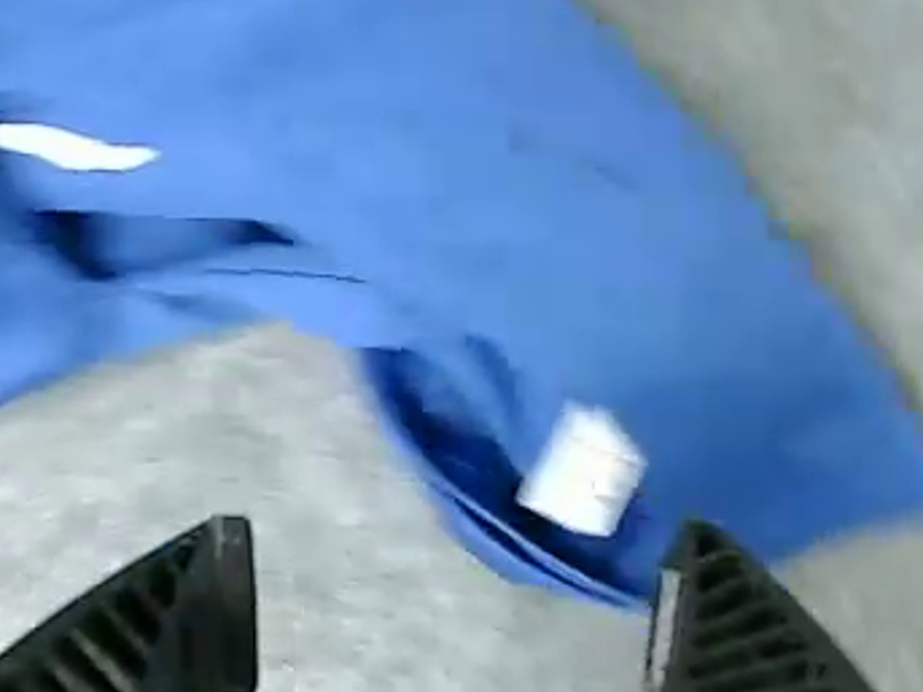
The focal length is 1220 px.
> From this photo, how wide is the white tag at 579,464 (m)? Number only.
0.021
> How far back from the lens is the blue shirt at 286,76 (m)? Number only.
0.264
